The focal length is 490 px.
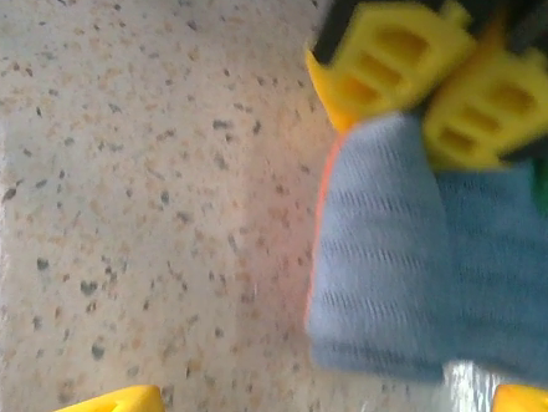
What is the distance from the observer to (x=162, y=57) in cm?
14.8

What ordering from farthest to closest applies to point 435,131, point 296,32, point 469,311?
point 296,32, point 469,311, point 435,131

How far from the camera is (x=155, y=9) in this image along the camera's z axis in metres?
0.15

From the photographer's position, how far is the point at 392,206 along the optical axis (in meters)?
0.11

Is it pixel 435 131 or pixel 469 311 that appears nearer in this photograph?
pixel 435 131

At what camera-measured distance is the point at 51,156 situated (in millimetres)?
137

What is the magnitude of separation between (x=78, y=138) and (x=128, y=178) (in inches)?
0.67

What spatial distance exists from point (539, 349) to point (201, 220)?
10.8 centimetres

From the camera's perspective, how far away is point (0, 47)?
14.1 centimetres

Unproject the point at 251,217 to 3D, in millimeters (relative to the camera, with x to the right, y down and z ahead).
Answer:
(-6, 3, 142)

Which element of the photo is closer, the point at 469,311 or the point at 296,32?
the point at 469,311

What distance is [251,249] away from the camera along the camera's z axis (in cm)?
14.0

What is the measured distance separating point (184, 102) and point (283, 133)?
0.03m

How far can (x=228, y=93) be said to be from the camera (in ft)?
0.49

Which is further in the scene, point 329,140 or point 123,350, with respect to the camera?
point 329,140

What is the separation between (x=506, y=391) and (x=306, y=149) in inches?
3.55

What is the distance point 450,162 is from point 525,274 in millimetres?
49

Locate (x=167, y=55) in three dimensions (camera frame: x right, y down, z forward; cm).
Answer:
(-3.1, -4.4, 14.8)

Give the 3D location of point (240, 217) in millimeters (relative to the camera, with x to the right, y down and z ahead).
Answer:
(-9, 3, 142)

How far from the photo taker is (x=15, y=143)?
0.14 meters

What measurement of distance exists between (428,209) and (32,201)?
0.333ft

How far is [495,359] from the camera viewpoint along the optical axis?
0.14 metres

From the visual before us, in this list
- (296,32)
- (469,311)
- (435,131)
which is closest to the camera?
(435,131)
